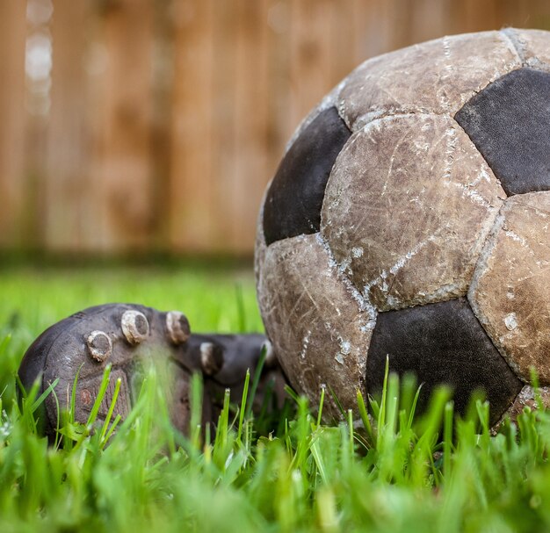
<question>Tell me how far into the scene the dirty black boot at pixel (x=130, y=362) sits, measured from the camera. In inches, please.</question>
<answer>~23.3 in.</answer>
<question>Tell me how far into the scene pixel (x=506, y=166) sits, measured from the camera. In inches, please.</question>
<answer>~21.1 in.</answer>
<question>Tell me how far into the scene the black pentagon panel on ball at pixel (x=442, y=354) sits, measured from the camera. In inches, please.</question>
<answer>~20.9 in.</answer>
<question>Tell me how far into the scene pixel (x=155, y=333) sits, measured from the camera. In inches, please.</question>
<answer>~24.1 in.</answer>
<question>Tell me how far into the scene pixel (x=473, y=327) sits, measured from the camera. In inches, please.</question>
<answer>~20.7 in.</answer>
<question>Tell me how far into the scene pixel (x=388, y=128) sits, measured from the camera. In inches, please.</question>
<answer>~22.1 in.</answer>
